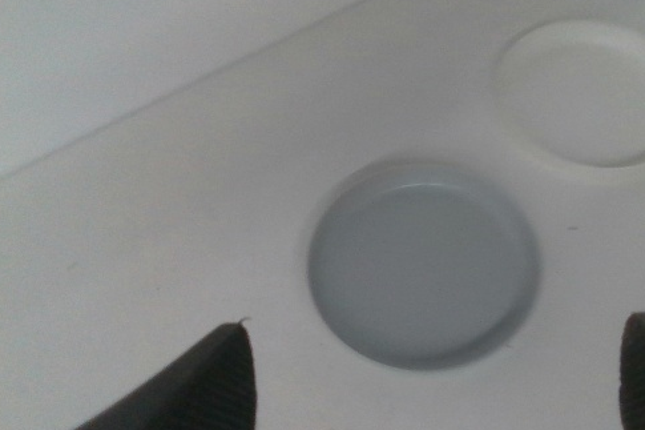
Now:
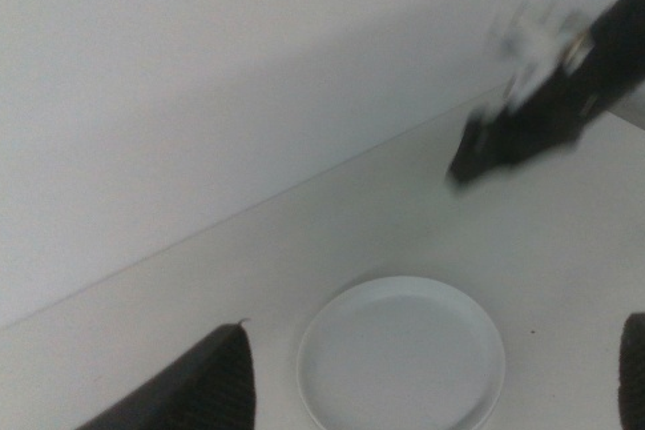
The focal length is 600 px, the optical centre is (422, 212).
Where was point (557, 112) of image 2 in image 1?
moved
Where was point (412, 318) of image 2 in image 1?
[434, 211]
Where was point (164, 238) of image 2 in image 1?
[142, 106]
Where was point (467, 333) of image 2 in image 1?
[496, 230]
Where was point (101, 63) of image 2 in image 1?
out of view
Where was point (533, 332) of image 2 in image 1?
[571, 231]
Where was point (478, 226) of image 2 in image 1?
[508, 104]
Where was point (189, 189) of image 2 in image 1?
[167, 48]
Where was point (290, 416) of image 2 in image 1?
[298, 318]
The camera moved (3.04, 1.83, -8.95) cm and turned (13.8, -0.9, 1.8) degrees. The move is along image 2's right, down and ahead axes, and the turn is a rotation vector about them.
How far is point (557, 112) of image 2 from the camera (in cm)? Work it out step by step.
Match in image 1: it moved, so can't triangulate
Depth by eye ≈ 43.2 cm
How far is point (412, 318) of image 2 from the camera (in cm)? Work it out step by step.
Match in image 1: (434, 211)
Lens distortion: small
Corrected for the turn = (434, 211) rotated by (-13.8, 0.9, -1.8) degrees = (446, 358)
Shift in y = 358 - 318 = 40 px
Pixels from centre = 358 - 212 = 146 px
Depth = (focal length · move down - pixels from centre · move ahead) / shift = (600 · 1.83 - 146 · (-8.95)) / 40 = (1098 - (-1306.7)) / 40 = 2404.7 / 40 = 60.1 cm
